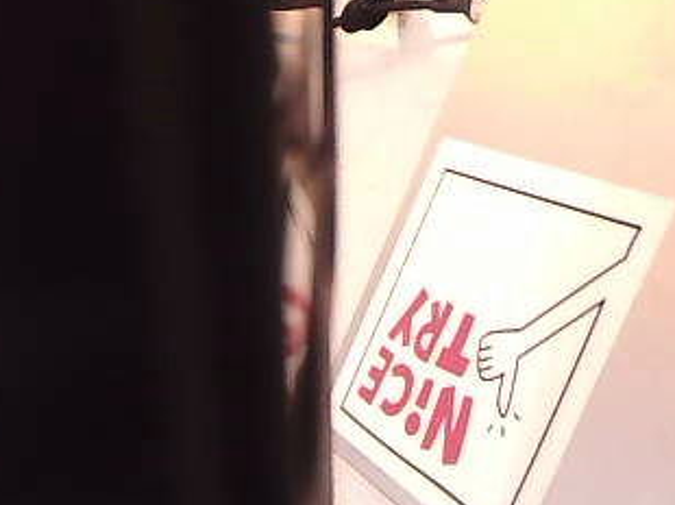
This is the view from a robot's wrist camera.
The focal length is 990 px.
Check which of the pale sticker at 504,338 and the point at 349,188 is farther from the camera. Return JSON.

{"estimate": "point at 349,188"}

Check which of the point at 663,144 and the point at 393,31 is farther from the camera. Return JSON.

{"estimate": "point at 393,31"}

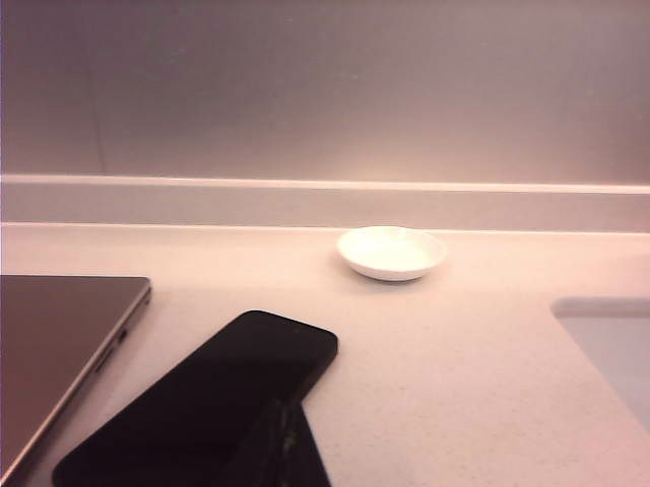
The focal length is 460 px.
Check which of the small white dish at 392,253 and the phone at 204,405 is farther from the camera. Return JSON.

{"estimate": "small white dish"}

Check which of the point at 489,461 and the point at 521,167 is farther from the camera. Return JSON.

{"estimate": "point at 521,167"}

